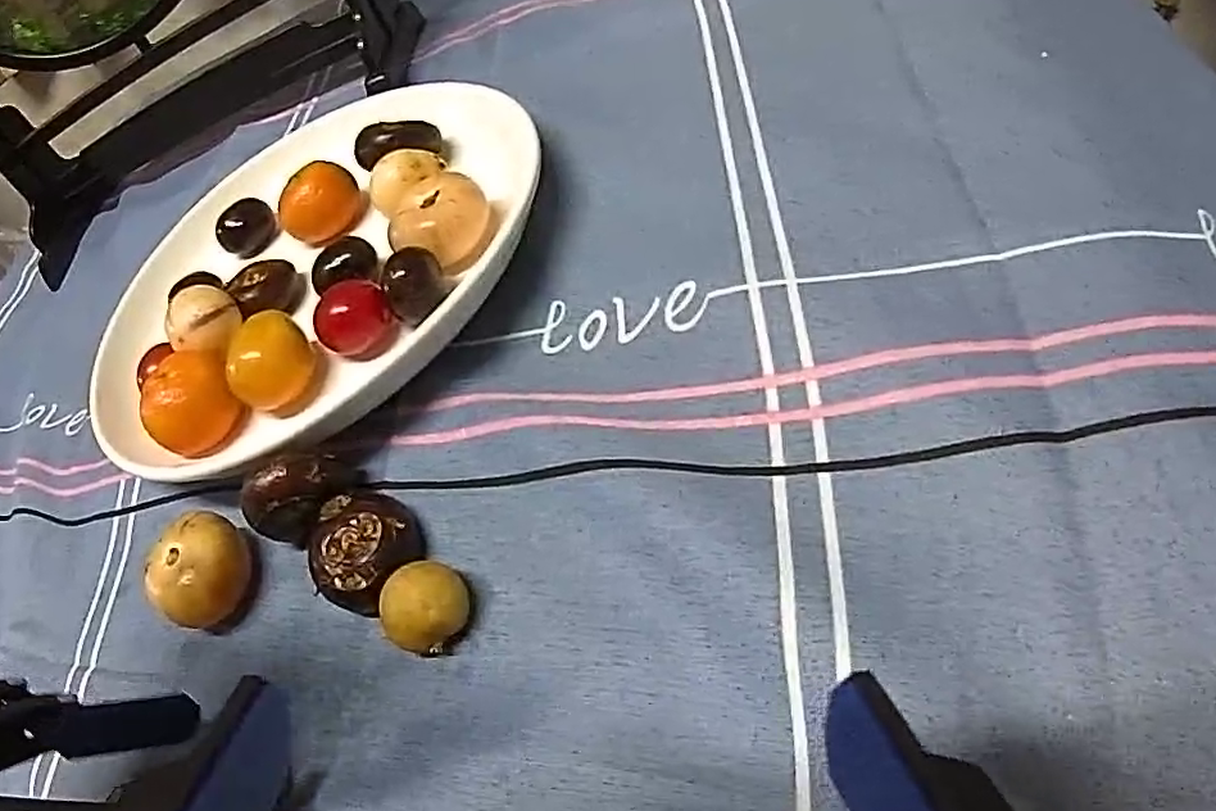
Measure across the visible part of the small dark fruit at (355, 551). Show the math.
Real size ~ 4.0 cm
Endpoints: (322, 594), (395, 501)
Size in the image = sqrt((395 - 322)**2 + (594 - 501)**2) = 118 px
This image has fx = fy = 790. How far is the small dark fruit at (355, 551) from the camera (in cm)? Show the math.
Distance = focal length * real size / size in the image = 790 * 4.0 / 118 = 26.8 cm
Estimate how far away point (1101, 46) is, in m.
0.262
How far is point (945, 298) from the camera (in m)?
0.229
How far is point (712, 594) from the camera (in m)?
0.213
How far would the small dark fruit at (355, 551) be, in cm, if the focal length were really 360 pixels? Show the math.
Distance = focal length * real size / size in the image = 360 * 4.0 / 118 = 12.2 cm
